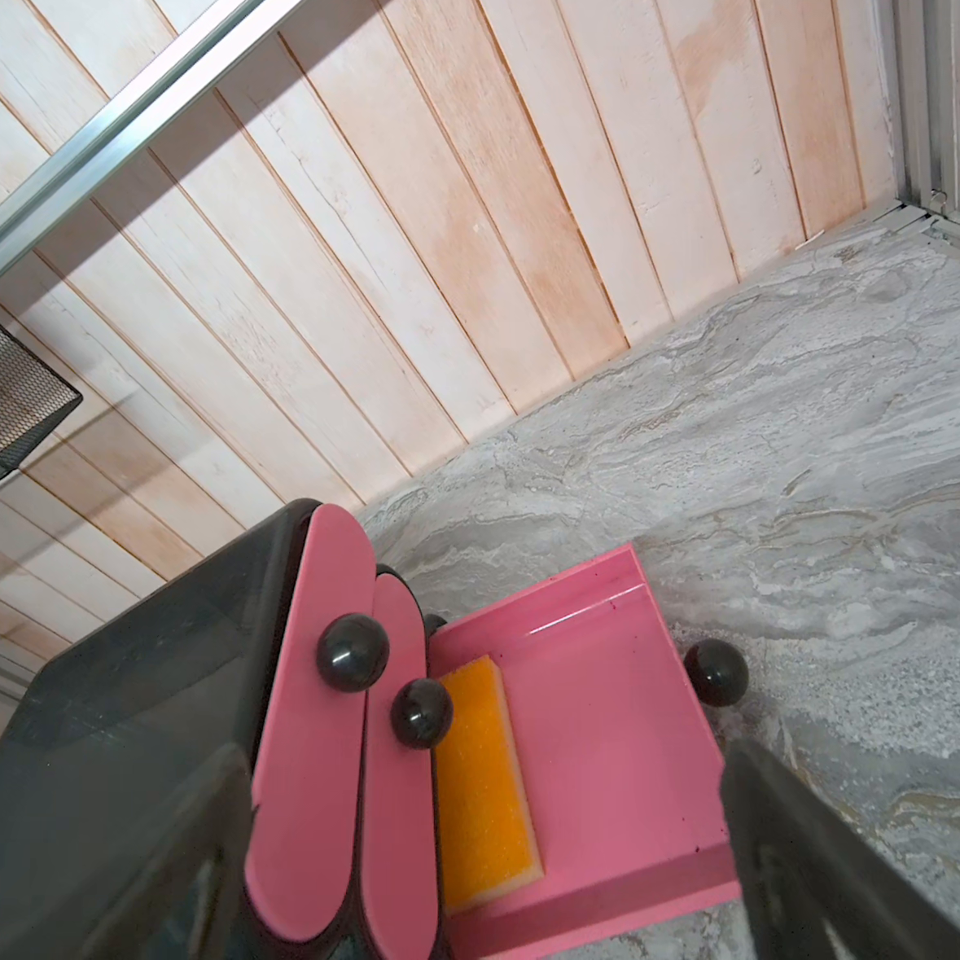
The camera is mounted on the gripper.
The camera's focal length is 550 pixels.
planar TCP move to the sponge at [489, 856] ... left: 0.1 in, down: 7.9 in
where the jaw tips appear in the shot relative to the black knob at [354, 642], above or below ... below
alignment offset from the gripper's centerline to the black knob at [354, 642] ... left: 2.4 in, down: 3.2 in
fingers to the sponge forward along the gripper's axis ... 4.0 in
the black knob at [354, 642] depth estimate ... 9.3 in
